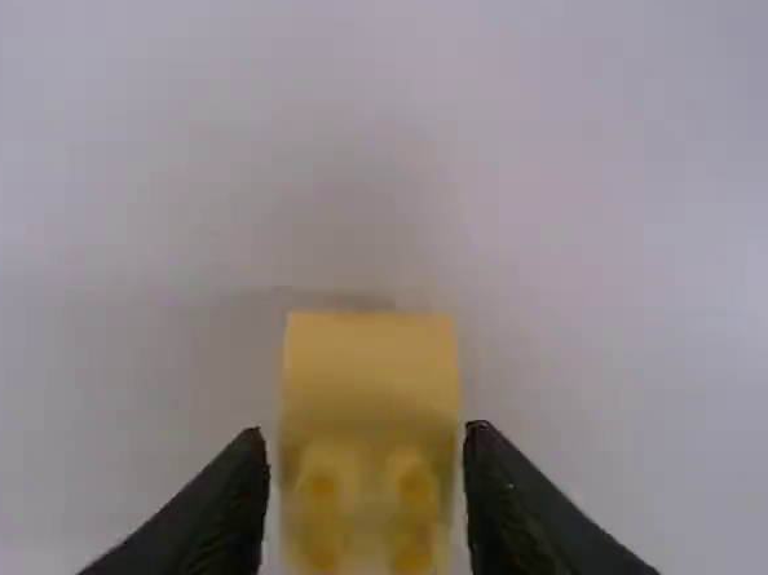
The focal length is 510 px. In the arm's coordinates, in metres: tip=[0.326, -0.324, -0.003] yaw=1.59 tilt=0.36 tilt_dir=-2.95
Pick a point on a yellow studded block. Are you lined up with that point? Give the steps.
Yellow studded block: pixel (370, 388)
Going straight down, the gripper lands at: (367, 452)
Error right in the image ≈ 0.001 m
Error up in the image ≈ 0.016 m
Image right, in the arm's axes = (cos(yaw), sin(yaw)) = (cos(1.59), sin(1.59)) = (-0.019, 1.000)
Image up, in the arm's axes = (-sin(yaw), cos(yaw)) = (-1.000, -0.019)
Move = error right × image right + error up × image up = 0.001 × (-0.019, 1.000) + 0.016 × (-1.000, -0.019) = (-0.016, 0.001) m
New position = tip + move = (0.326, -0.324) + (-0.016, 0.001) = (0.310, -0.323) m
Length of the move = √((-0.016)² + 0.001²) = 0.016 m
Lined up (within 0.02 m)? 0.016 < 0.02, so yes
